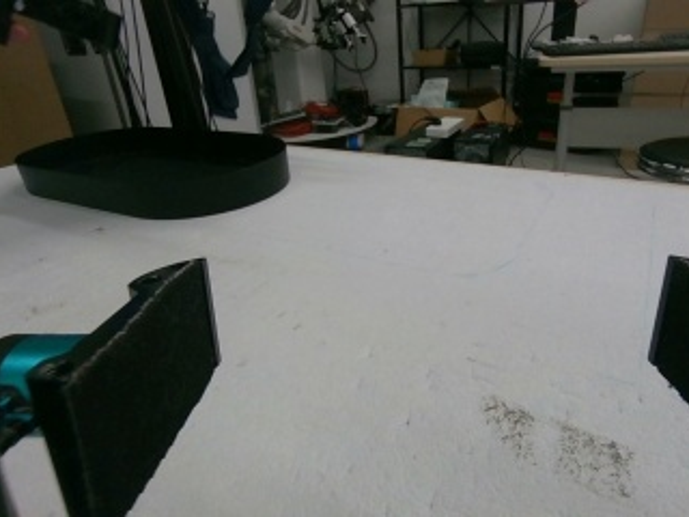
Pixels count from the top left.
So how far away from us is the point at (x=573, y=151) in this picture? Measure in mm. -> 2596mm.
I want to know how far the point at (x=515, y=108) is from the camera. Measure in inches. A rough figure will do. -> 107in.
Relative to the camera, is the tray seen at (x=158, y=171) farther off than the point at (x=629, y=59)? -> No.
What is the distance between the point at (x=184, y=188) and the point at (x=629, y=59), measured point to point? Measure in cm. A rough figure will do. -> 124cm.
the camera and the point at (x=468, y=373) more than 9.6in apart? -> No.
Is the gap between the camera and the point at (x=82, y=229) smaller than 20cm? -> No.
